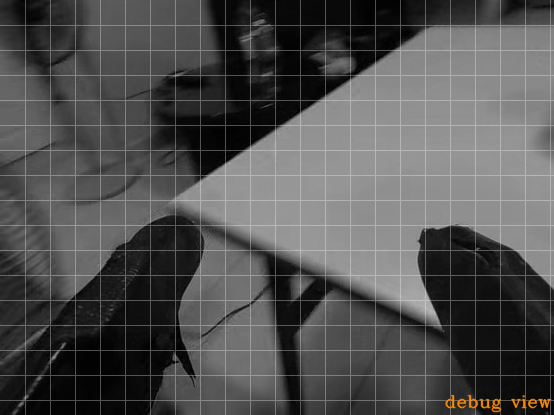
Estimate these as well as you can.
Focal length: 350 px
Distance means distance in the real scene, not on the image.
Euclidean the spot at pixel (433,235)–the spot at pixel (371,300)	187 millimetres
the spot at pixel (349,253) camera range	302 millimetres
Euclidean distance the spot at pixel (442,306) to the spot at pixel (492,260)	22 millimetres
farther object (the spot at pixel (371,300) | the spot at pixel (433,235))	the spot at pixel (371,300)
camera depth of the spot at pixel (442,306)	90 millimetres
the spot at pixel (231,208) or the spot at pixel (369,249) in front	the spot at pixel (369,249)
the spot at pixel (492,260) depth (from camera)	74 millimetres
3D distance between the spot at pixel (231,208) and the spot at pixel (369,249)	156 millimetres
